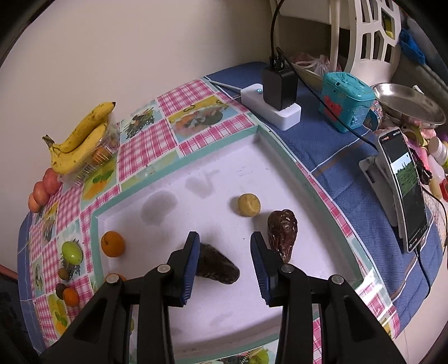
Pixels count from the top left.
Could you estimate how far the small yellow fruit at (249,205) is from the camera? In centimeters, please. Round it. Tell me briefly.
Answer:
The small yellow fruit at (249,205) lies at roughly 18 cm from the camera.
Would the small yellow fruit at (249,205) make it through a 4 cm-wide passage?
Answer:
yes
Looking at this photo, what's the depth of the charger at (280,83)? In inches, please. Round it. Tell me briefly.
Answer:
From the lens, the charger at (280,83) is about 8 in away.
